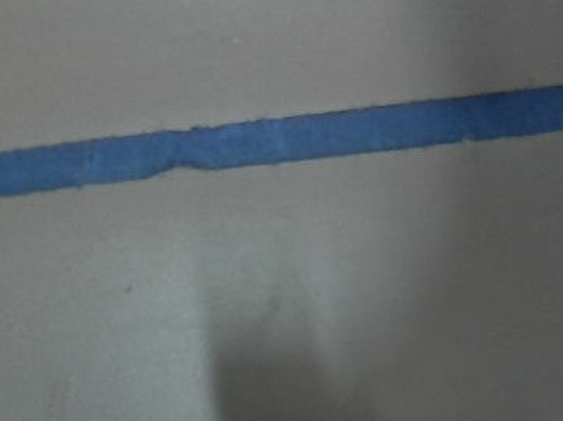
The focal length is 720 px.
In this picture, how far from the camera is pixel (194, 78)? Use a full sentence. The depth of pixel (194, 78) is 0.182 metres.
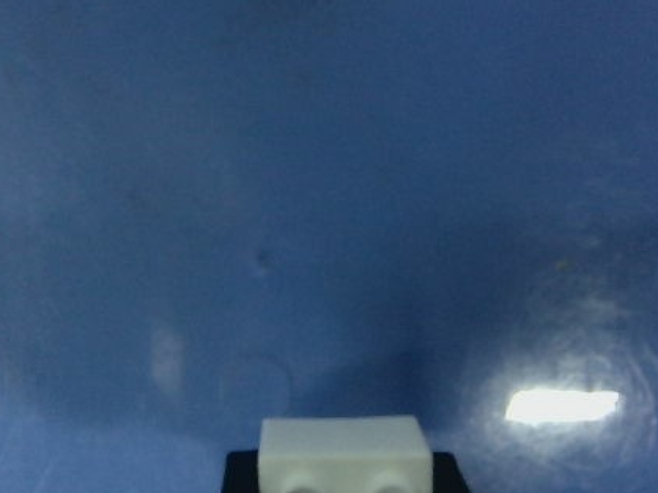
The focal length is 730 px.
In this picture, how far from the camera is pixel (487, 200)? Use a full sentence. The depth of pixel (487, 200) is 0.163 metres.
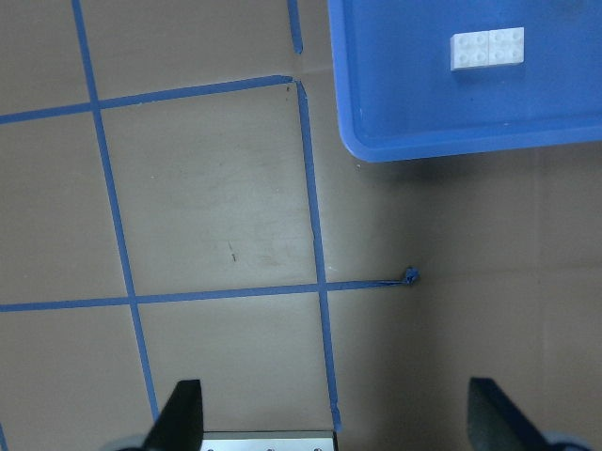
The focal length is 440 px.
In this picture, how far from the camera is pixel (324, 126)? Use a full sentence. The depth of pixel (324, 126) is 0.481 metres.
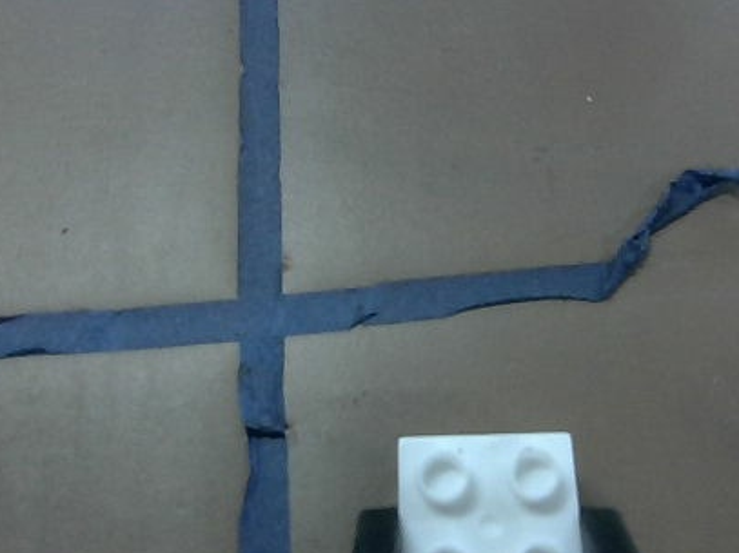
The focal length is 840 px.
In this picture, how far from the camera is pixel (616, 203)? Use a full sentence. The depth of pixel (616, 203) is 0.193 metres.
